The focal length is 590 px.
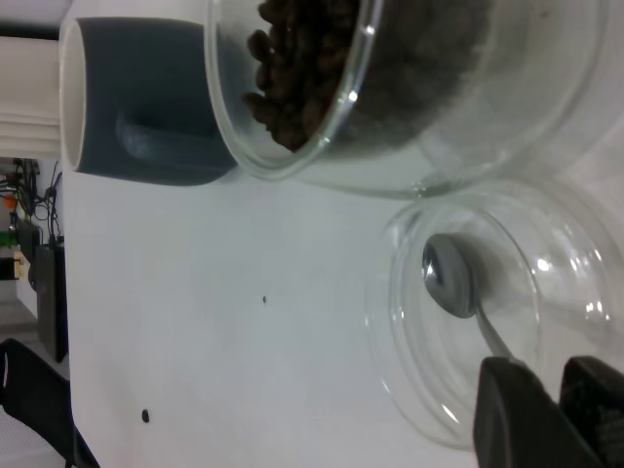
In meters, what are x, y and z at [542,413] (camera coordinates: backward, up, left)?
(-0.099, -0.029, -0.039)

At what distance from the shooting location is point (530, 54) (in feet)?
0.544

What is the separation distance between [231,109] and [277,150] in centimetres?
2.6

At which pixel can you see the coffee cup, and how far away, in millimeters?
(409, 89), 133 millimeters

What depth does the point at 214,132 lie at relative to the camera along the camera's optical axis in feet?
1.038

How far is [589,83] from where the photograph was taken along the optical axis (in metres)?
0.163

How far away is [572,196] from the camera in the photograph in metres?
0.167

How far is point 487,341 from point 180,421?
1.097 feet

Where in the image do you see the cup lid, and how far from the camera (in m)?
(428, 379), 0.219 m

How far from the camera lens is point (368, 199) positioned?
24.8 centimetres

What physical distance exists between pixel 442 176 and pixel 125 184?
450 millimetres

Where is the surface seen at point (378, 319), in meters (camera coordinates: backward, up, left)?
(-0.244, -0.033, -0.029)

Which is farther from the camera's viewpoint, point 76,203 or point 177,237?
point 76,203

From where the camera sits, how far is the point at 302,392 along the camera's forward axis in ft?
0.983

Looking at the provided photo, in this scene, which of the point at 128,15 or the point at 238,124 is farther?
the point at 128,15

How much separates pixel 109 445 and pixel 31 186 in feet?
4.727

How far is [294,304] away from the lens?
0.304m

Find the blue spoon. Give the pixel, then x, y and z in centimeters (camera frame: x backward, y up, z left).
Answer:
(448, 279), at (-19.6, -1.3, -4.7)

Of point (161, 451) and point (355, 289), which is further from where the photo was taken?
point (161, 451)

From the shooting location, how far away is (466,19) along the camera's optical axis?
13.6 centimetres
